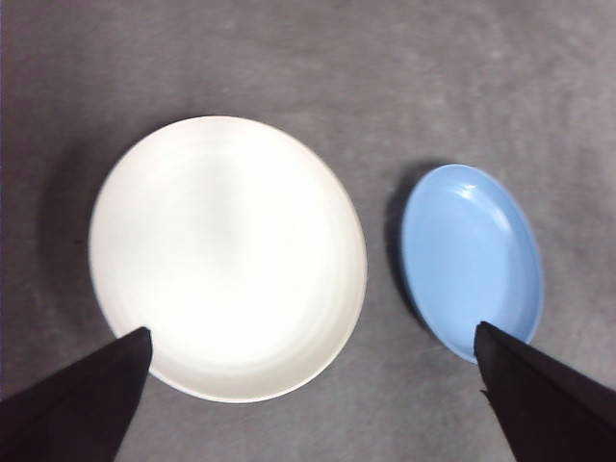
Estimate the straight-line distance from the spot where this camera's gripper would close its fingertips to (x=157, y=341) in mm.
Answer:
194

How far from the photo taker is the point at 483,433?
0.42 metres

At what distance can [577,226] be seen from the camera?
1.961ft

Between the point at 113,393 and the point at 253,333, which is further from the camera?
the point at 253,333

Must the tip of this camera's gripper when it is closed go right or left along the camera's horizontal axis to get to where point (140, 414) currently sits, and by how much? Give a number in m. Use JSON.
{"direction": "left", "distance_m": 0.110}

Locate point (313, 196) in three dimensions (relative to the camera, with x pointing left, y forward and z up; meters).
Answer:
(0.002, 0.363, 0.029)

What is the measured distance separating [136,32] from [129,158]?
11.6 centimetres

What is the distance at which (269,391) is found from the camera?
0.980 feet

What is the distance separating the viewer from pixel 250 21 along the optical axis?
0.39m

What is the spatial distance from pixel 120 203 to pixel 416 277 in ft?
0.84

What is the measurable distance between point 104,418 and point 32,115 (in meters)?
0.25

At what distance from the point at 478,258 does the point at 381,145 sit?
6.25 inches

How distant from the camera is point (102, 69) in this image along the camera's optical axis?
12.27 inches

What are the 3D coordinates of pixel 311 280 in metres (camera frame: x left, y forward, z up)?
(0.003, 0.353, -0.040)

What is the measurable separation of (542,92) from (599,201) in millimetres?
180

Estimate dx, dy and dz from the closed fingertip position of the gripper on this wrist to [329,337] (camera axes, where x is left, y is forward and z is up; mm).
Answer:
(-10, 216, -53)

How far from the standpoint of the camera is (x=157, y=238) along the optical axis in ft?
1.00

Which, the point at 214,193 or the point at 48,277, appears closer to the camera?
the point at 48,277

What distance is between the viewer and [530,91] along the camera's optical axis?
24.16 inches

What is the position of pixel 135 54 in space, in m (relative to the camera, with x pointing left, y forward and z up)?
(0.134, 0.327, 0.132)

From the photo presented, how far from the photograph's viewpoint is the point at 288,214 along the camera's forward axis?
1.188 ft

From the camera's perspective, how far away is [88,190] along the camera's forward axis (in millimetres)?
290

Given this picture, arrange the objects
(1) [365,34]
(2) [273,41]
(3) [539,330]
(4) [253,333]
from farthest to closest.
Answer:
(3) [539,330]
(1) [365,34]
(2) [273,41]
(4) [253,333]

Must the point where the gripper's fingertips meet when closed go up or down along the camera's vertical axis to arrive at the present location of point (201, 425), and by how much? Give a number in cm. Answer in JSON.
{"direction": "down", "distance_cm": 9.9}

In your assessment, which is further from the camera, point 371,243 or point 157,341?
point 371,243

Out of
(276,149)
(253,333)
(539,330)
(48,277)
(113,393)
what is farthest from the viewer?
(539,330)

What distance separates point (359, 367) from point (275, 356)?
80 millimetres
